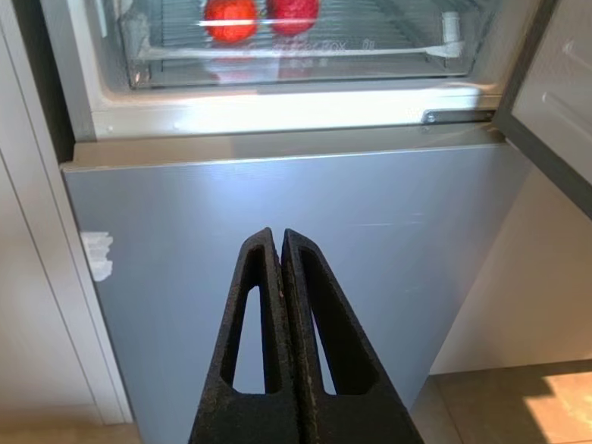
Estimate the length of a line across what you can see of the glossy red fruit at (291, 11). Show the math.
True span: about 6.9 cm
Endpoints: (267, 11), (318, 11)
Span in the image = 318 - 267 = 51 px
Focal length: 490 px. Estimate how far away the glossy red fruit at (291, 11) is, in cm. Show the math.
Distance = focal length * true span / span in the image = 490 * 6.9 / 51 = 66.3 cm
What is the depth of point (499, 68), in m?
0.622
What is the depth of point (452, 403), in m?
1.232
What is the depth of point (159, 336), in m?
0.832
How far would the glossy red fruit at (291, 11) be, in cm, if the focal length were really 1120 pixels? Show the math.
Distance = focal length * true span / span in the image = 1120 * 6.9 / 51 = 151.5 cm
